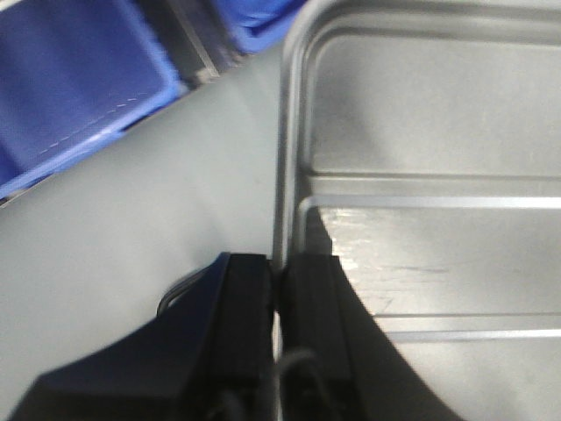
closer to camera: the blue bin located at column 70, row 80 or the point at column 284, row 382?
The point at column 284, row 382

